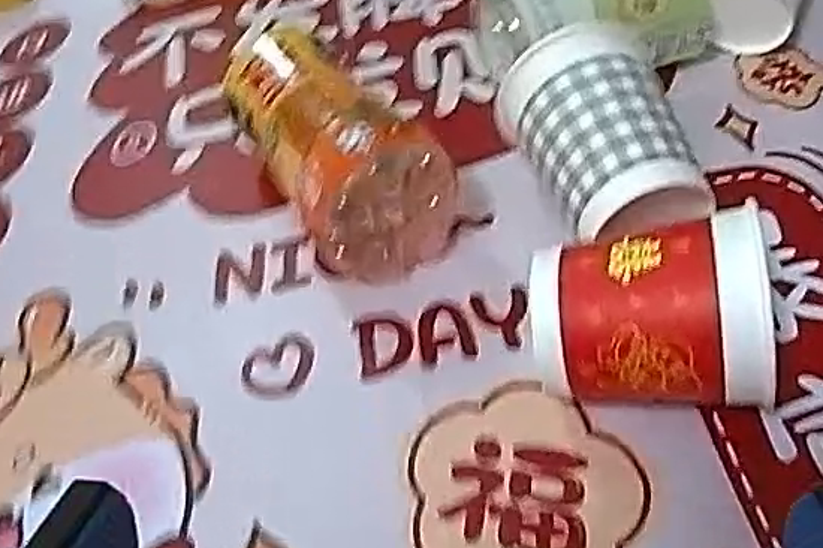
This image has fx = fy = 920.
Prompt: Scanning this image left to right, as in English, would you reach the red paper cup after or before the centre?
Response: After.

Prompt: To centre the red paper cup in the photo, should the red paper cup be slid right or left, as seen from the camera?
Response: Left.

